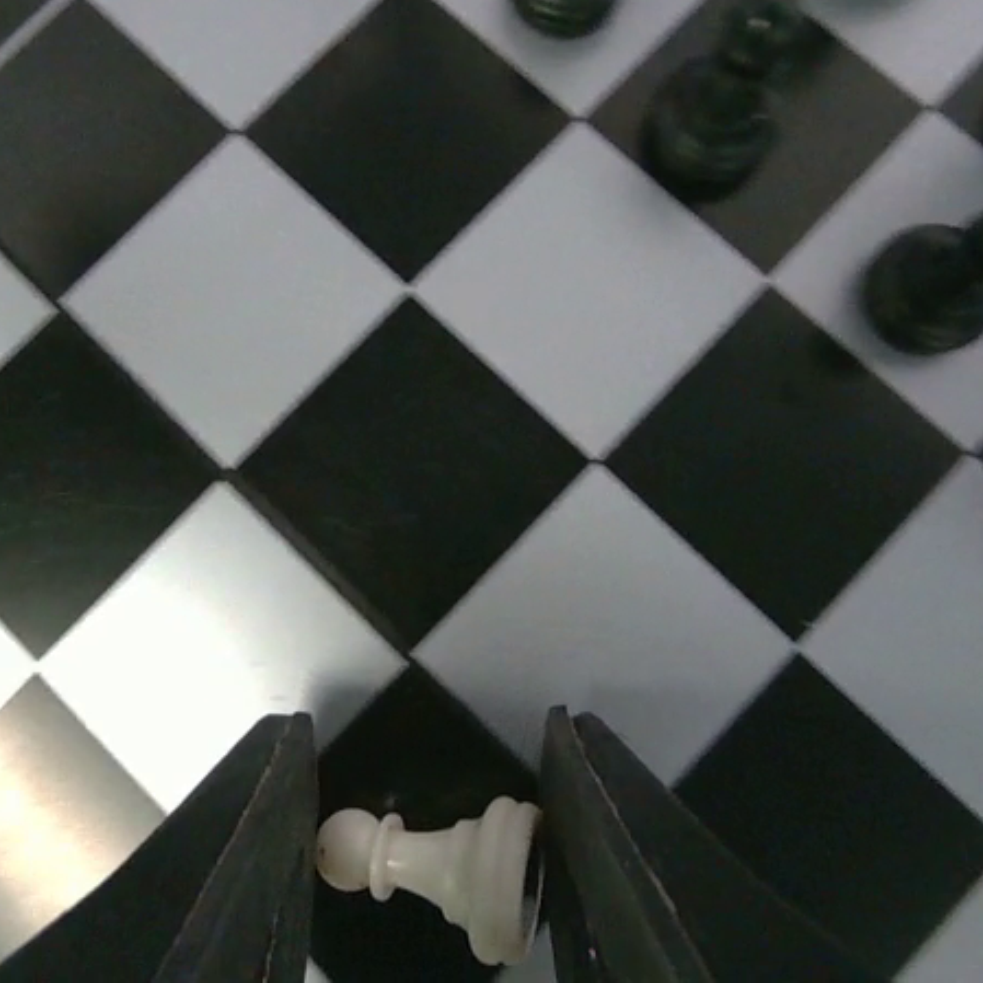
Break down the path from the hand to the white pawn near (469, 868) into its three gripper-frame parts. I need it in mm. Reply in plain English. Should be 4 mm right, 4 mm down and 10 mm back.
